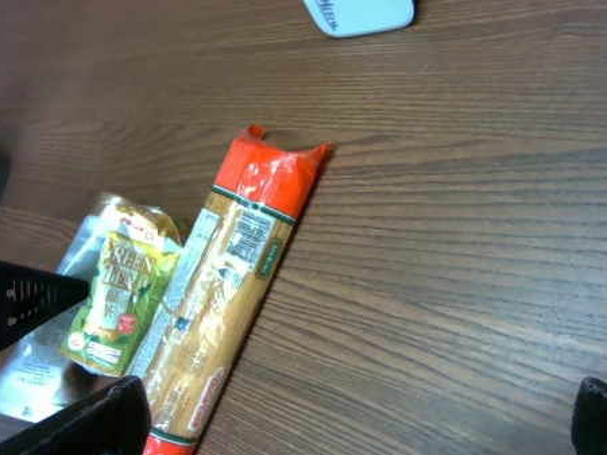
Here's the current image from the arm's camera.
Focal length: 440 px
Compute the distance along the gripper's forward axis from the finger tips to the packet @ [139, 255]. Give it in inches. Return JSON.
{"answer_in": 9.7}
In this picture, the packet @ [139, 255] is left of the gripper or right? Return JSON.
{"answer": "left"}
